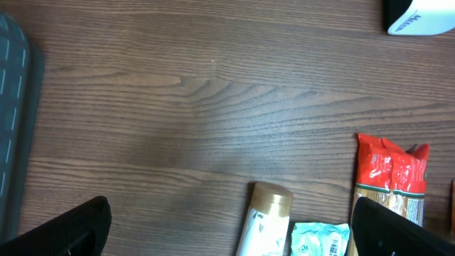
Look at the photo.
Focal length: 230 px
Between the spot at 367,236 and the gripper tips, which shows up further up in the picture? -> the gripper tips
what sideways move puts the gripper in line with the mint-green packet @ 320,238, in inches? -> right: 4.5in
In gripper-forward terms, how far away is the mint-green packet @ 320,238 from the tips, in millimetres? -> 124mm
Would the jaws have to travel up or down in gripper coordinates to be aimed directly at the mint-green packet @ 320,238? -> down
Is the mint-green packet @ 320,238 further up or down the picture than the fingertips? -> down
